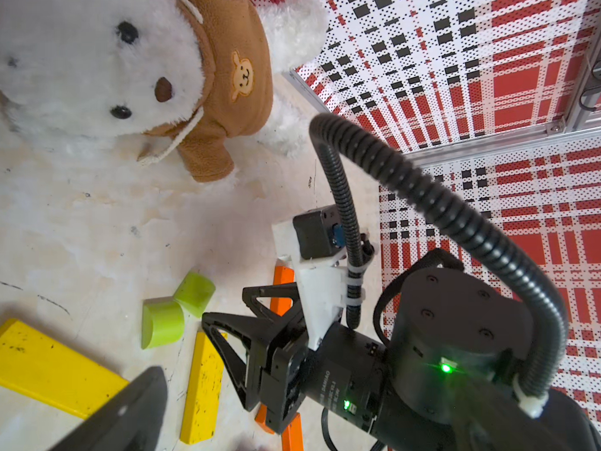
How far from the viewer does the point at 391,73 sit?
546 mm

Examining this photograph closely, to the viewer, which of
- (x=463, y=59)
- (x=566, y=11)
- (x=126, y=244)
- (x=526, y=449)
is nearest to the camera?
(x=526, y=449)

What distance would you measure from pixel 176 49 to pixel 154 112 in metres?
0.041

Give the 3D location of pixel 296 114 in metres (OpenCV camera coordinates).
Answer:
(-0.005, -0.132, 0.366)

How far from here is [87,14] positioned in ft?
0.518

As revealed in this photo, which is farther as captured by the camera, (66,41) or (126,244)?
(126,244)

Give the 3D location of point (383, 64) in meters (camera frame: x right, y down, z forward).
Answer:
(0.155, -0.280, 0.529)

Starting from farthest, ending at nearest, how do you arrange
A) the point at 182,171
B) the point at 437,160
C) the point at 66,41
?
the point at 437,160
the point at 182,171
the point at 66,41

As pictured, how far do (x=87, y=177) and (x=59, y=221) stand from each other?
0.122 feet

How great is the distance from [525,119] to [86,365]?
853mm

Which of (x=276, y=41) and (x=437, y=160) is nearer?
(x=276, y=41)

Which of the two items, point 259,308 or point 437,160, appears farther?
point 437,160

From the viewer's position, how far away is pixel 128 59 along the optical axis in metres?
0.174

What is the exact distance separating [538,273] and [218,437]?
1.089 ft

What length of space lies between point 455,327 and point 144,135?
281mm

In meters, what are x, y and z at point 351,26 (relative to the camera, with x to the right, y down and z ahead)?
(0.081, -0.297, 0.455)

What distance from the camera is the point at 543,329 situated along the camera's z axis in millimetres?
102

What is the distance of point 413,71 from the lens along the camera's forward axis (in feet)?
1.766

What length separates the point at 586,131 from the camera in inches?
24.59

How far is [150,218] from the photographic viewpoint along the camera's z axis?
268 millimetres

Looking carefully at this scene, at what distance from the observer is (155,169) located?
0.902 ft

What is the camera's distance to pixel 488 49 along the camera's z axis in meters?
0.473

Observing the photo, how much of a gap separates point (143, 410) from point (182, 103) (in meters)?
0.180
